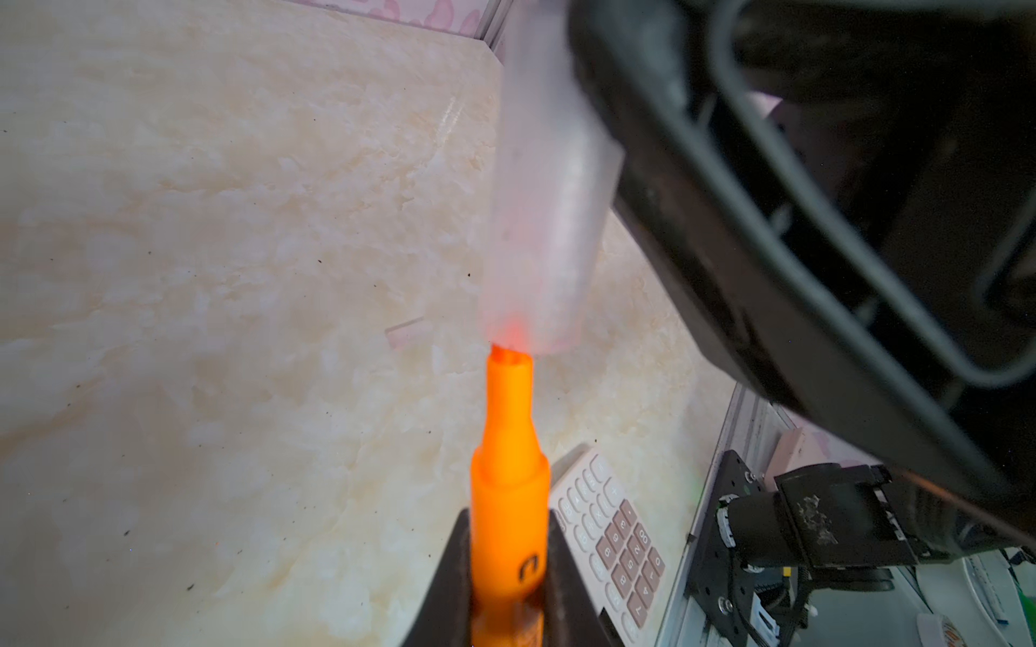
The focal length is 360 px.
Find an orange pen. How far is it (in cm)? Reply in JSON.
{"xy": [509, 504], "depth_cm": 6.3}
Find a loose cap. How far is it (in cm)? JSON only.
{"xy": [406, 332], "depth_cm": 30.4}
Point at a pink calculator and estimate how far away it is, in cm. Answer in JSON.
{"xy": [611, 538], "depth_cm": 29.4}
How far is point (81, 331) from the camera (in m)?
0.20
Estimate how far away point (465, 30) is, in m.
0.66
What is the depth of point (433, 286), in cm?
34.0
